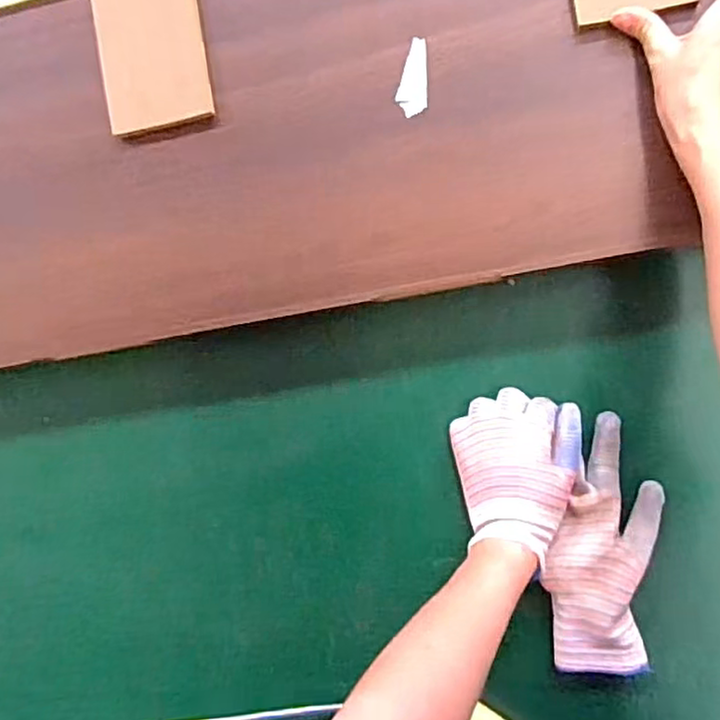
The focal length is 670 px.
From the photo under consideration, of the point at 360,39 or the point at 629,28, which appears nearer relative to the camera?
the point at 629,28

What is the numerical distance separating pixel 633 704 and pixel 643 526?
0.15m

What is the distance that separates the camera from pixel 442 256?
0.52 metres

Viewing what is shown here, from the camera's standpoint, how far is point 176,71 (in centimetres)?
53.7

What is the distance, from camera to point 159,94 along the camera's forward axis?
1.763 feet

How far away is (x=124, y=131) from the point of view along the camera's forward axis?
1.782 ft

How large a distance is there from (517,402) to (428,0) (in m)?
0.31

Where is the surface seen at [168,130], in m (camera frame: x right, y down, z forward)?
(-0.149, -0.183, 0.541)

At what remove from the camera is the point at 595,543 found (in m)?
0.49

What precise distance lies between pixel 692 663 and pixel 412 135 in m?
0.46

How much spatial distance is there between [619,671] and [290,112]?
500 mm

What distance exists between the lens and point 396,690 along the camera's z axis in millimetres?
360

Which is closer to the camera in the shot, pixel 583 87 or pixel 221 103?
pixel 583 87

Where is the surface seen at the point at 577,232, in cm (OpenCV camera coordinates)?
(16.3, -9.5, 48.1)

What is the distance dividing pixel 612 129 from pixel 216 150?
0.994 ft

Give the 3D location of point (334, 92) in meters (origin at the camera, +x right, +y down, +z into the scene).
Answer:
(-0.017, -0.207, 0.511)

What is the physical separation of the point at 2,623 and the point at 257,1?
0.69 m

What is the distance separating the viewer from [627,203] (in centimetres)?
46.6

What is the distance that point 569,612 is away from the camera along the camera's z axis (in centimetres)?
50.3

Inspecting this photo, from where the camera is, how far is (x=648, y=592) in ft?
1.71
